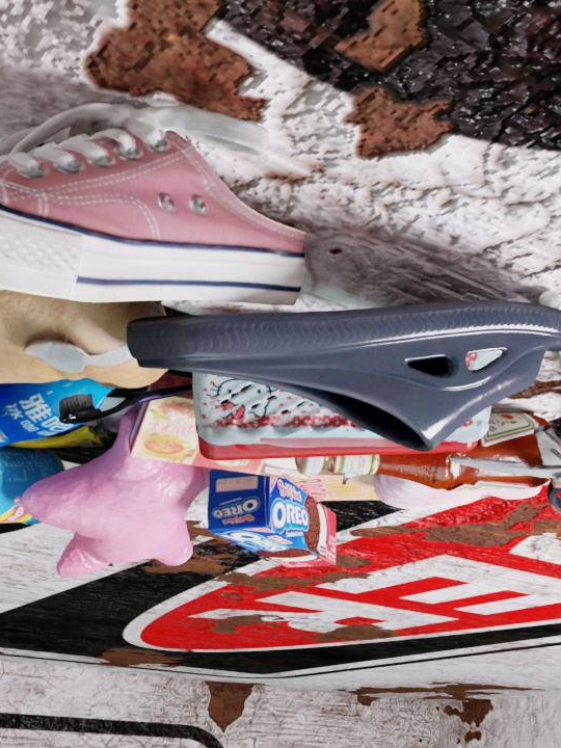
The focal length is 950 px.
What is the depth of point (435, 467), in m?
0.711
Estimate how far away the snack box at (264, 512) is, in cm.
87.8
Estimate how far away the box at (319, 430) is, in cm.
66.4
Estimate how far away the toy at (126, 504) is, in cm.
81.6
